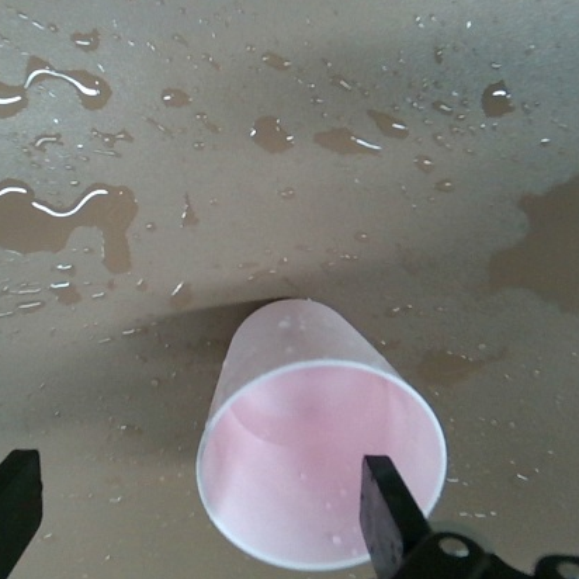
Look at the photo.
* **side offset from the fingertips to the cup at <262, 479>:** 2.0cm to the right
* **the cup at <262, 479> forward offset from the gripper tips along the gripper's pointing direction:** 4.2cm
